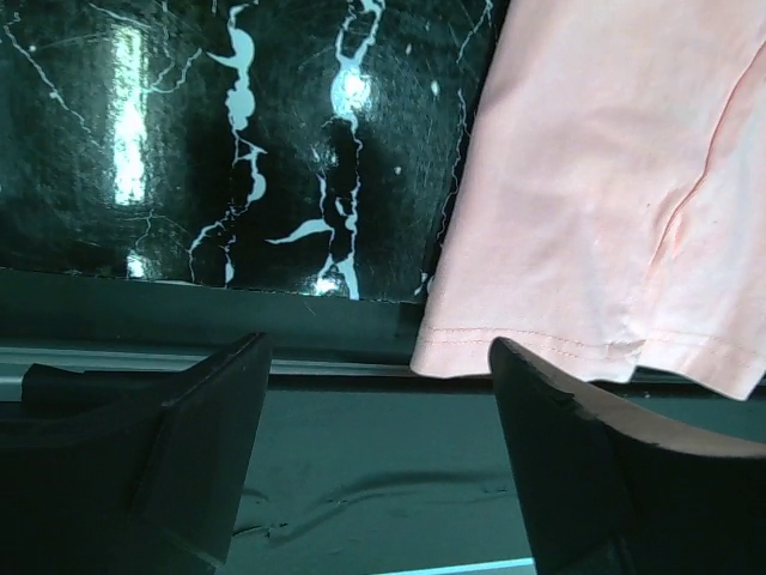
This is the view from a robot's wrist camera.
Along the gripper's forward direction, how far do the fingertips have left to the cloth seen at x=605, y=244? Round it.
Approximately 6 cm
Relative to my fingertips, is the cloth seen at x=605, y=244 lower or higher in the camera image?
Higher
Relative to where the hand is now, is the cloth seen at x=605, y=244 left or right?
Right
